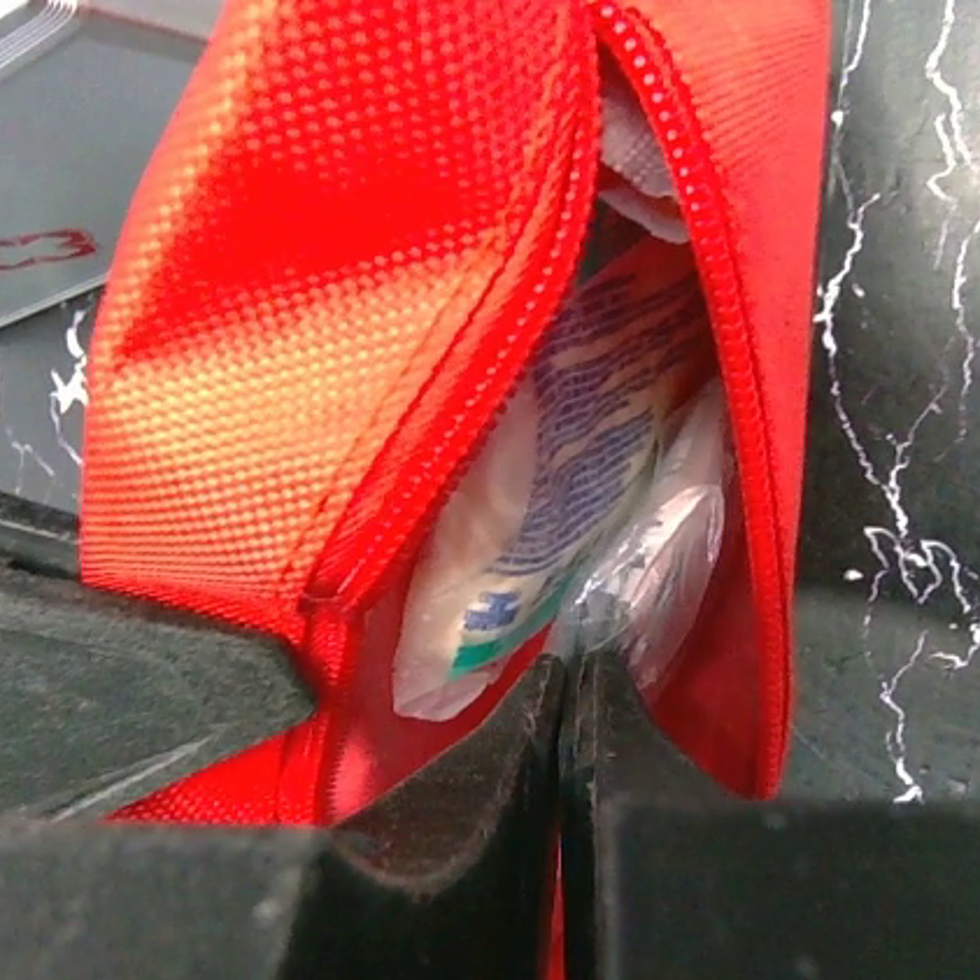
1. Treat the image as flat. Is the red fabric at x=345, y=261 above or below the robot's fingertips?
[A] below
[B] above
[B]
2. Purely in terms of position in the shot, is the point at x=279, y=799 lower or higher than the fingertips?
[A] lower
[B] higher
[A]
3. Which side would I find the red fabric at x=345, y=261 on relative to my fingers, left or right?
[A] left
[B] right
[A]
